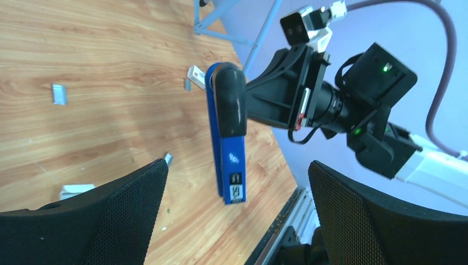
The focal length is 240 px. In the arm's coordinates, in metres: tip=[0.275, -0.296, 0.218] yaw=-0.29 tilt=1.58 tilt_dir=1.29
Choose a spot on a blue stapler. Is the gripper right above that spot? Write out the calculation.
Blue stapler: at (224, 77)
Where the gripper would land: (89, 232)
Error right in the image ≈ -0.010 m (as if seen from straight overhead; perspective puts the point's pixel right of the landing spot)
Error up in the image ≈ 0.086 m
Image right, in the arm's axes = (cos(yaw), sin(yaw)) = (cos(-0.29), sin(-0.29)) = (0.958, -0.286)
Image up, in the arm's axes = (-sin(yaw), cos(yaw)) = (0.286, 0.958)
Move = error right × image right + error up × image up = -0.010 × (0.958, -0.286) + 0.086 × (0.286, 0.958) = (0.015, 0.085) m
Target = tip + move = (0.275, -0.296) + (0.015, 0.085) = (0.290, -0.211) m
Length of the move = √(0.015² + 0.085²) = 0.086 m
Lined up (within 0.02 m)? 0.086 ≥ 0.02, so no
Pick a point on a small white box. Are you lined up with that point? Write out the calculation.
Small white box: at (195, 74)
Where the gripper would land: (89, 232)
Error right in the image ≈ 0.069 m
Error up in the image ≈ 0.335 m
Image right, in the arm's axes = (cos(yaw), sin(yaw)) = (cos(-0.29), sin(-0.29)) = (0.958, -0.286)
Image up, in the arm's axes = (-sin(yaw), cos(yaw)) = (0.286, 0.958)
Move = error right × image right + error up × image up = 0.069 × (0.958, -0.286) + 0.335 × (0.286, 0.958) = (0.162, 0.301) m
Target = tip + move = (0.275, -0.296) + (0.162, 0.301) = (0.437, 0.005) m
Length of the move = √(0.162² + 0.301²) = 0.342 m
Lined up (within 0.02 m)? 0.342 ≥ 0.02, so no
